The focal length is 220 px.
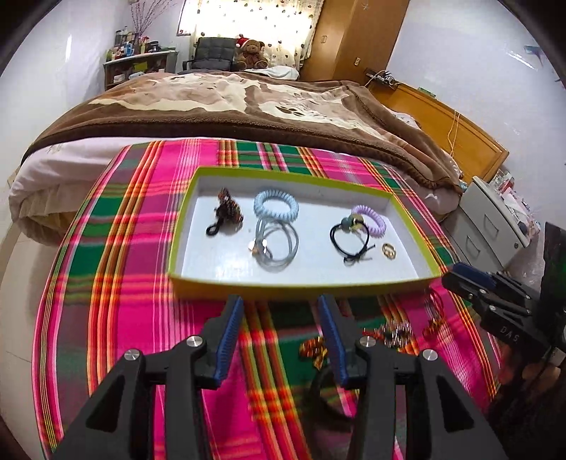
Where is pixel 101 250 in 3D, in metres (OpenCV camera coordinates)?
(-0.175, 0.006, 0.161)

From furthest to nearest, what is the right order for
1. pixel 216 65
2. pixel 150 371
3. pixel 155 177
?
pixel 216 65
pixel 155 177
pixel 150 371

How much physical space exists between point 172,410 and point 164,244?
0.563ft

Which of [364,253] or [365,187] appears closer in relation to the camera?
[364,253]

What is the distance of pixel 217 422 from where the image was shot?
10.6 cm

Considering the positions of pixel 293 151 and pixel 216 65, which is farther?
pixel 216 65

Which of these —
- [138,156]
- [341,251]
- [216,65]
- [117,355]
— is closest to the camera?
[117,355]

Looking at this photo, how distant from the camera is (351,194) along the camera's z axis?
0.286 m

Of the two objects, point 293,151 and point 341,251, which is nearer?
point 341,251

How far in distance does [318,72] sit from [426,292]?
2.282 meters

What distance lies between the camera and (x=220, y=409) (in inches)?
4.43

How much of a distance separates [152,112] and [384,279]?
73.4 cm

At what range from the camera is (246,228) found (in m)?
0.223

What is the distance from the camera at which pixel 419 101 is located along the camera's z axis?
1129 mm

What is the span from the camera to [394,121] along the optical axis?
0.937 m

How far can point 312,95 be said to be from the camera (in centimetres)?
115.9

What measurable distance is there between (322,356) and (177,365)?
0.121 metres

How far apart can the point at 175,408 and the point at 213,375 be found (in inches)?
0.86

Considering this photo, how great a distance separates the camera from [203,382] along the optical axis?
6.4 centimetres

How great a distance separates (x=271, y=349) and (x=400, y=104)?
1.942m

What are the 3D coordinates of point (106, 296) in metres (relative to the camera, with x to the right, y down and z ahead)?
(-0.147, 0.045, 0.138)

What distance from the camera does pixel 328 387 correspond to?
0.139 meters

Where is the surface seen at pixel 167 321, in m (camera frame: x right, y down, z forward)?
(-0.086, 0.060, 0.144)
